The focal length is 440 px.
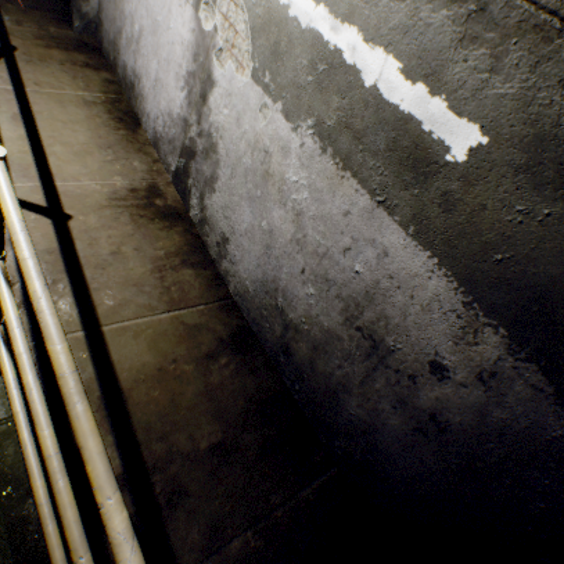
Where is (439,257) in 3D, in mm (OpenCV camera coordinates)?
(628, -109, 1798)

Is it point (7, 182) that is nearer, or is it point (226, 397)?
point (7, 182)

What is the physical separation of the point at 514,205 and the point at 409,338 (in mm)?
752

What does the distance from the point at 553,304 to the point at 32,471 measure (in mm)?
1979

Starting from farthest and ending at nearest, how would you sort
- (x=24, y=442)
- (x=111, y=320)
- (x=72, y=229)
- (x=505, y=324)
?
(x=72, y=229) → (x=111, y=320) → (x=24, y=442) → (x=505, y=324)

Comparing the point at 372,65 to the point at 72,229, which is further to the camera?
the point at 72,229

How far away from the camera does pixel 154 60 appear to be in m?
3.50

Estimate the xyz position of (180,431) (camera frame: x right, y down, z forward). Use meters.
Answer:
(-0.52, 0.75, 2.38)

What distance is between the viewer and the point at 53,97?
3.66 m

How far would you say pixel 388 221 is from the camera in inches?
76.5

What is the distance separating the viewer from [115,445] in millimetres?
2210

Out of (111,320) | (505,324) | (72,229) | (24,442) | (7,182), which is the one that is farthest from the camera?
(72,229)

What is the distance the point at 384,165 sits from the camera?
1.88m

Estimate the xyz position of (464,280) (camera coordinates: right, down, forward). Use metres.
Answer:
(0.70, -0.02, 1.74)

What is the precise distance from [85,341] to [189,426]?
73 centimetres

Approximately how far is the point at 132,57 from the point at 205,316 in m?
2.67

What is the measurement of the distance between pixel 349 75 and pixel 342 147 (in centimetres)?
32

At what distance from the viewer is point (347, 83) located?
6.24ft

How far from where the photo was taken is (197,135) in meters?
3.12

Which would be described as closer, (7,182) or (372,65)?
(7,182)

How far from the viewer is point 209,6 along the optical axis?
2681 mm

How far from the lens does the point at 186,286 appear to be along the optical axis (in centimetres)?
297

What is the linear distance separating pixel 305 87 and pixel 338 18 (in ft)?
1.20
